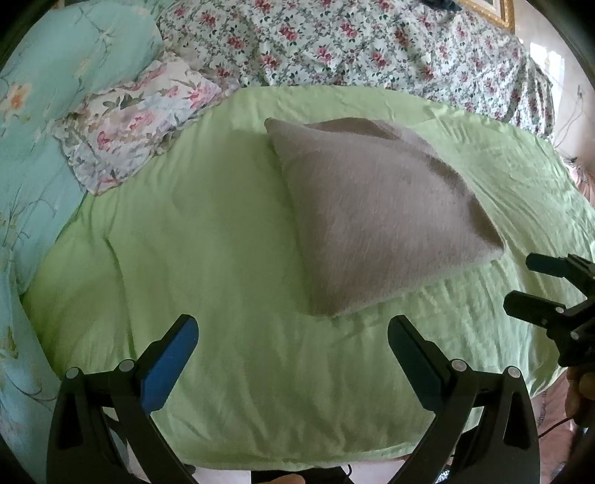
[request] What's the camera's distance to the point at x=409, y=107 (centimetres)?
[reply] 45.4 centimetres
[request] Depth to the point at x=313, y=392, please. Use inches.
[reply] 6.4 inches
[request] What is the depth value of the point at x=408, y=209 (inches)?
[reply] 8.3 inches
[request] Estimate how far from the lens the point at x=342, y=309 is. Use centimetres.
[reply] 16.9 centimetres
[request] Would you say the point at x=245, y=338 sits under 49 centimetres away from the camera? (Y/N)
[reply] Y
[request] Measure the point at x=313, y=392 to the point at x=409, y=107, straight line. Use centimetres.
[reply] 63.2 centimetres
